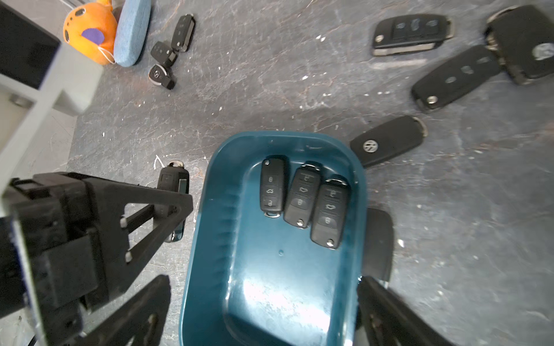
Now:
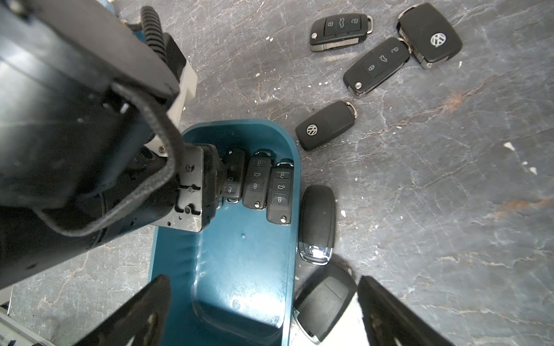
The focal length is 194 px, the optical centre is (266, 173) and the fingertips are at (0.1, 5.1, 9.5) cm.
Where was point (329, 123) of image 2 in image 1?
[392, 141]
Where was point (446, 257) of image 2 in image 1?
[533, 311]
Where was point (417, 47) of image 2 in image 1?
[512, 59]
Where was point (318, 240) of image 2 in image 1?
[372, 271]
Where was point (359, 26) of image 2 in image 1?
[437, 30]
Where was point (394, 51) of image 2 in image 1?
[482, 62]
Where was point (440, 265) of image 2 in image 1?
[525, 321]
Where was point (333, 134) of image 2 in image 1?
[395, 153]
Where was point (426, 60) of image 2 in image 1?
[525, 75]
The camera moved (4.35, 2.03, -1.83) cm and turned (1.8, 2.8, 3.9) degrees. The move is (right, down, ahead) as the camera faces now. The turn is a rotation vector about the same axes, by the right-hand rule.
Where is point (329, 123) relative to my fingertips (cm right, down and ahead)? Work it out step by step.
Match in image 1: (392, 141)
Lens distortion: small
Corrected for the turn = (392, 141) rotated by (-1.8, -2.8, -3.9) degrees = (376, 140)
Disparity in x = 376 - 329 = 47 px
Pixels from centre = 376 - 266 = 110 px
Depth = (focal length · move right - pixels from centre · move ahead) / disparity = (194 · 4.35 - 110 · (-1.83)) / 47 = (843.9 - (-201.3)) / 47 = 1045.2 / 47 = 22.2 cm
Right of the camera ≈ 7.2 cm
Down from the camera ≈ -5.3 cm
Offset = (right, down, depth) - fingertips = (7.2, -5.3, 22.2) - (0.1, 5.1, 9.5) = (7.1, -10.4, 12.7) cm
Between the fingers? no
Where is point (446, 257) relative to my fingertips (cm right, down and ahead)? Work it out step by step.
Match in image 1: (533, 311)
Lens distortion: small
Corrected for the turn = (533, 311) rotated by (-1.8, -2.8, -3.9) degrees = (521, 294)
Disparity in x = 521 - 446 = 75 px
Pixels from centre = 521 - 266 = 255 px
Depth = (focal length · move right - pixels from centre · move ahead) / disparity = (194 · 4.35 - 255 · (-1.83)) / 75 = (843.9 - (-466.65)) / 75 = 1310.55 / 75 = 17.5 cm
Right of the camera ≈ 16.3 cm
Down from the camera ≈ 7.0 cm
Offset = (right, down, depth) - fingertips = (16.3, 7.0, 17.5) - (0.1, 5.1, 9.5) = (16.2, 1.9, 8.0) cm
Between the fingers? no
